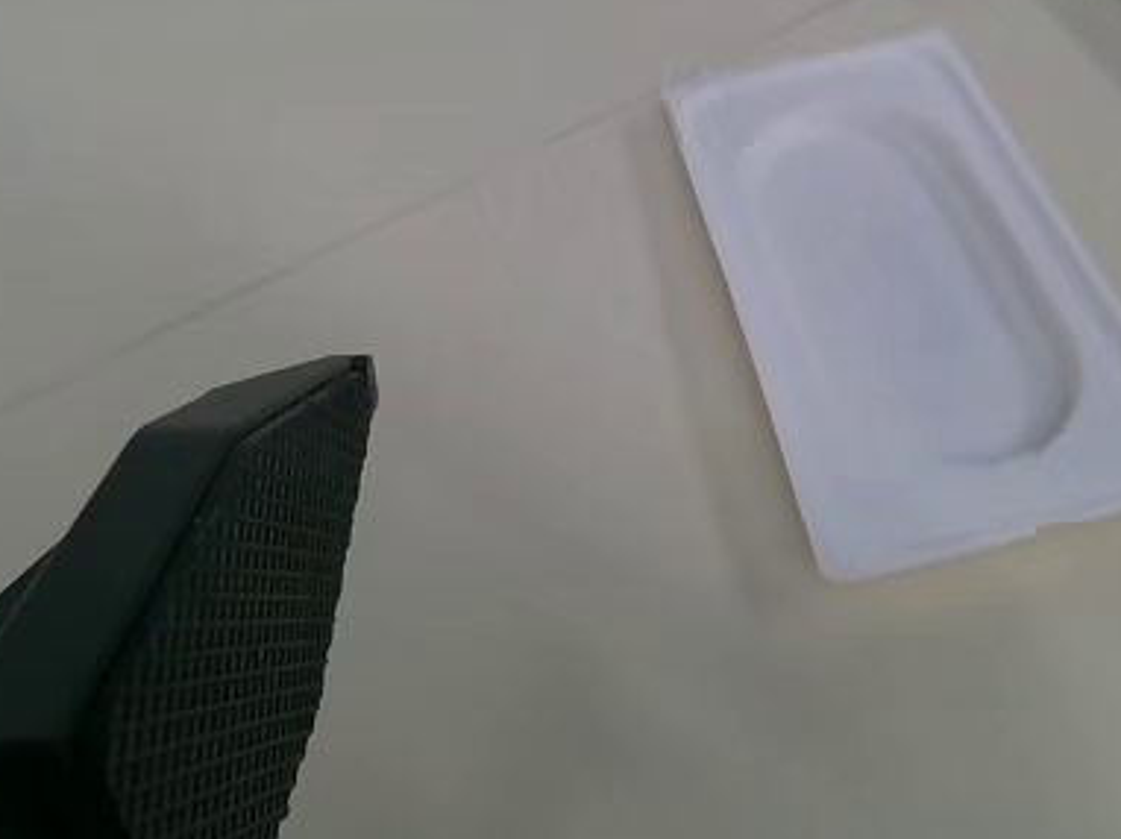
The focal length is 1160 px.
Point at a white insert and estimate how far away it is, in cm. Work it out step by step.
Location: (949, 359)
Edge pixels: (753, 348), (1074, 242)
Size in pixels = sqrt((1074 - 753)^2 + (348 - 242)^2) = 338 px
True size: about 8.1 cm
Distance from the camera = focal length * true size / size in pixels = 1160 * 8.1 / 338 = 27.8 cm
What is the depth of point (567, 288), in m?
0.280
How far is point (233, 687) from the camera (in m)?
0.070
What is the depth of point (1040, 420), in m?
0.240
